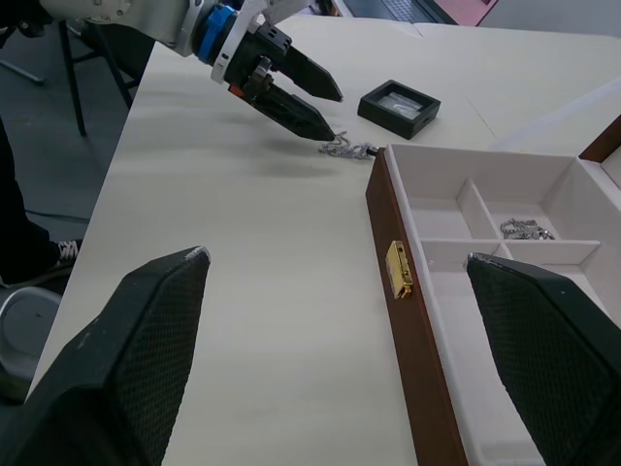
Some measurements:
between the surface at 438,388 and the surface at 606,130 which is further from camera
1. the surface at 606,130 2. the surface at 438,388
1.
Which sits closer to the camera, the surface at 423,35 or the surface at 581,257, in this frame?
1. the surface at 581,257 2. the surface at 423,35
1.
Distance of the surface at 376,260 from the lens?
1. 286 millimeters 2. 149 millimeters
1.
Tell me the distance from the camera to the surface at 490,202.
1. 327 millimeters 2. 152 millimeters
1.
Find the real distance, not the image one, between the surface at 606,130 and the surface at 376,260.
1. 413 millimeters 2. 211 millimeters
2.
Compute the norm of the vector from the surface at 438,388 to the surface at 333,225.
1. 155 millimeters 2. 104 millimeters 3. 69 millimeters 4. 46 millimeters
1.
